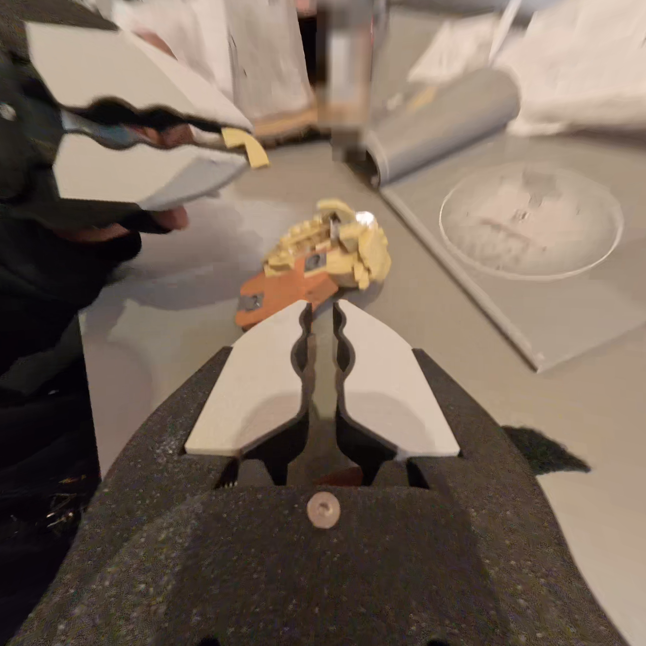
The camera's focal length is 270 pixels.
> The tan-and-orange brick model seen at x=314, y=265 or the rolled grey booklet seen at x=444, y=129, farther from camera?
The rolled grey booklet
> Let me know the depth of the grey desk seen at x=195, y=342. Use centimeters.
~20.6 cm
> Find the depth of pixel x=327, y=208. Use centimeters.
~15.9 cm
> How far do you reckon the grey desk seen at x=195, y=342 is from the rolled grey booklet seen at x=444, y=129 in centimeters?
~25.6 cm
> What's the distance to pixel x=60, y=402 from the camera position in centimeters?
~20.8 cm
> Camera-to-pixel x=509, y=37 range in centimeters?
~31.7 cm
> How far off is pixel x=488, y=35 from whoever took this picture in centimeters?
~27.9 cm
